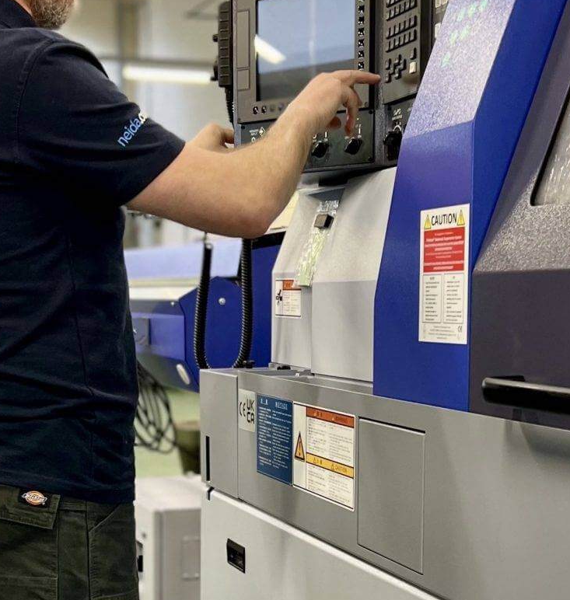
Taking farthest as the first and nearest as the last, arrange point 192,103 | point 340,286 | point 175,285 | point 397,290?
point 192,103, point 175,285, point 340,286, point 397,290

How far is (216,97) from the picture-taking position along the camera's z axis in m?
12.2

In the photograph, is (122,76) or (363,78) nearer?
(363,78)

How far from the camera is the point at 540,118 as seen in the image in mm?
1101

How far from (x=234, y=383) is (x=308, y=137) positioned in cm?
49

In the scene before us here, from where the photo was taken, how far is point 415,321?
47.4 inches

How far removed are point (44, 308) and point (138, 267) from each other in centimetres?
269

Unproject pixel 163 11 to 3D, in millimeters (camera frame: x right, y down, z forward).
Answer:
(-1431, -3439, 13415)

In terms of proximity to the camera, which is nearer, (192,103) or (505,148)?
(505,148)

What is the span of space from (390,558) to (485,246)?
389 millimetres

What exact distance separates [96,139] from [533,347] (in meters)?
0.56

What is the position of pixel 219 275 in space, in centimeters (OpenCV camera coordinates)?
(-14, -5, 249)

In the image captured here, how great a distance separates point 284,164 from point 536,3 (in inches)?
14.5

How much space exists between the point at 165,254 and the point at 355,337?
235 cm

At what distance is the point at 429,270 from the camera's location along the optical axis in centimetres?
118

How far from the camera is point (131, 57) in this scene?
45.2 feet

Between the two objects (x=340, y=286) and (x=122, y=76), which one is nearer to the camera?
(x=340, y=286)

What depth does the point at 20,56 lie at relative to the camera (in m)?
1.29

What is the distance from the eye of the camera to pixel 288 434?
5.01 ft

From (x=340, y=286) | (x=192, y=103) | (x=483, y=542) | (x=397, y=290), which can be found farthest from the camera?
(x=192, y=103)

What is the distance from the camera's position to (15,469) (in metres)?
1.34

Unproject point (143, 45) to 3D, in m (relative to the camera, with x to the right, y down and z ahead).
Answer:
(-1.77, -3.21, 14.24)

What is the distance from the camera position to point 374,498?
1.28 metres
